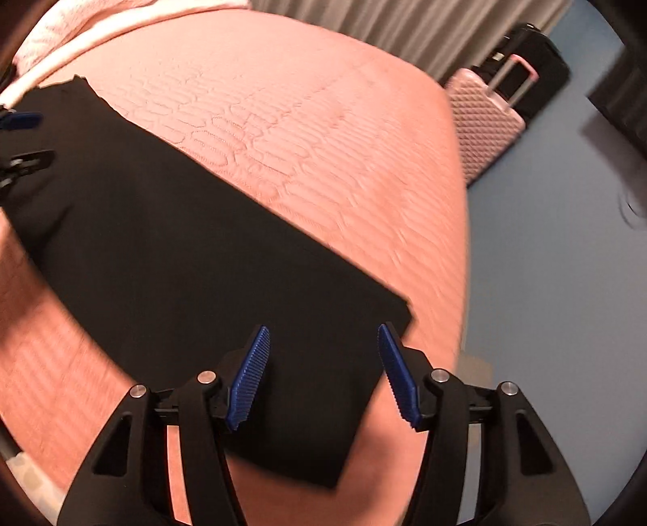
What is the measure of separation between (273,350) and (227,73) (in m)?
0.404

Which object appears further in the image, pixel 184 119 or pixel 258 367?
pixel 184 119

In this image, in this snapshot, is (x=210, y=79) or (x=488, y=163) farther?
(x=488, y=163)

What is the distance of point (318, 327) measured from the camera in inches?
6.72

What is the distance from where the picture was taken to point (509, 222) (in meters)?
0.771

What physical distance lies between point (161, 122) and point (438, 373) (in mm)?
319

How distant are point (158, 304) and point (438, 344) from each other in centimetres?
22.9

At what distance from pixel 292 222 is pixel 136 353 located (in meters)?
0.155

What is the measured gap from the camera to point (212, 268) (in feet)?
0.534

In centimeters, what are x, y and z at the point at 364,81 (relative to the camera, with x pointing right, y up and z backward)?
(9.8, 39.7, -43.4)

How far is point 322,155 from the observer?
25.7 cm

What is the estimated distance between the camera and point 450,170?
1.191ft

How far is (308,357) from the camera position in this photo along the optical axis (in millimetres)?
159

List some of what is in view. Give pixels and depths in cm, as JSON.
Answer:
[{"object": "pink suitcase", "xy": [481, 121], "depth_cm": 84.2}]

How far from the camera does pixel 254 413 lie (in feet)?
0.431

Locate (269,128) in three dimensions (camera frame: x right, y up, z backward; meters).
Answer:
(-0.057, 0.154, -0.252)

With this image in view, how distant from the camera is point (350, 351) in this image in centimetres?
17.1
